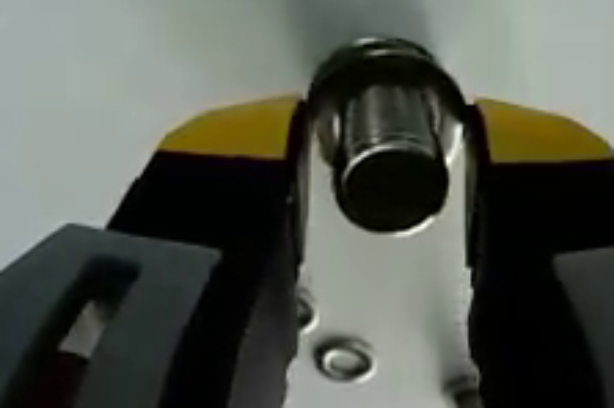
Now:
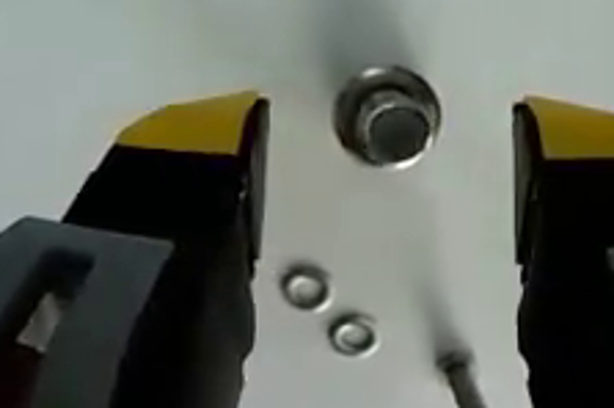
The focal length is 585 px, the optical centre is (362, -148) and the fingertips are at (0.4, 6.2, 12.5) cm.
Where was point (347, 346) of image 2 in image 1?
[337, 372]
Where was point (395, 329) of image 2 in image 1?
[395, 353]
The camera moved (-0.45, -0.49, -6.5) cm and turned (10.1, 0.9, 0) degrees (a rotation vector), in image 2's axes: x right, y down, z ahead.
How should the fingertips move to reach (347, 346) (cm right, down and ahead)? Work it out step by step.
Same point in image 1: (337, 372)
Lens distortion: too large to triangulate
Estimated depth ~ 16.5 cm
Right of the camera ~ -0.6 cm
Down from the camera ~ 18.9 cm
Offset = (right, down, depth) - fingertips = (-0.6, 18.9, 16.5) - (0.4, 6.2, 12.5) = (-1.0, 12.7, 4.0) cm
Between the fingers? no
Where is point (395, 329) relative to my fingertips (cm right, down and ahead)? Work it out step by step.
Same point in image 1: (395, 353)
Lens distortion: too large to triangulate
Estimated depth ~ 16.9 cm
Right of the camera ~ 1.3 cm
Down from the camera ~ 18.3 cm
Offset = (right, down, depth) - fingertips = (1.3, 18.3, 16.9) - (0.4, 6.2, 12.5) = (0.9, 12.1, 4.4) cm
Between the fingers? no
